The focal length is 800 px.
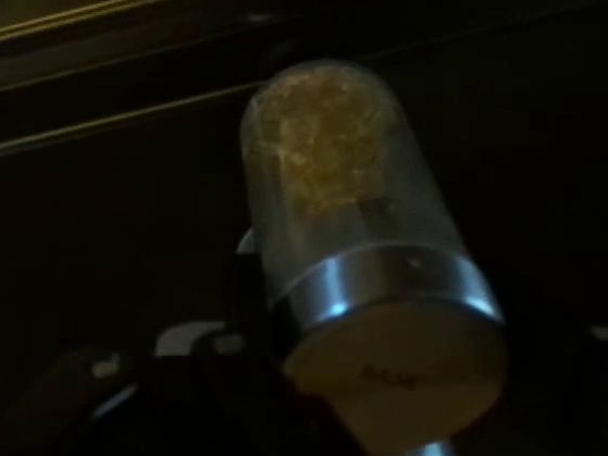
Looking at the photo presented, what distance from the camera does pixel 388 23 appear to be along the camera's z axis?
0.719 ft

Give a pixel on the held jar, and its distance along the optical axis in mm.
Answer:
(370, 205), 155 mm

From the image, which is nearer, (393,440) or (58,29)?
(393,440)

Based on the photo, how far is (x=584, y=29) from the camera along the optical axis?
9.03 inches

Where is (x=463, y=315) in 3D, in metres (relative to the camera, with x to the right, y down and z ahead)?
(0.027, 0.015, 0.138)

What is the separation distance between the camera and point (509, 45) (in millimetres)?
228

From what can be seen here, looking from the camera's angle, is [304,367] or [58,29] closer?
[304,367]

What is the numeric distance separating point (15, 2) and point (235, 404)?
19.2cm

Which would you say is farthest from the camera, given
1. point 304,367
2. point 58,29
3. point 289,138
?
point 58,29

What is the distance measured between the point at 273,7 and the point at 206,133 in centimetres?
3.9

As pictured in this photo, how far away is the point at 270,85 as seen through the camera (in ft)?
0.655

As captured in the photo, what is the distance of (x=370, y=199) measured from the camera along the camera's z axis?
15.6 cm

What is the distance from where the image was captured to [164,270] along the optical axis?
245mm

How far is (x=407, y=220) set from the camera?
0.152 m

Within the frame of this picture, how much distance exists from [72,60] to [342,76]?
3.01 inches

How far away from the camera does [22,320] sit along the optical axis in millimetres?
248

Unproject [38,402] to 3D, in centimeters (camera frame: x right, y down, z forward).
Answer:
(-3.7, 2.4, 10.7)

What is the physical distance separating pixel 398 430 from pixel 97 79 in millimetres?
126
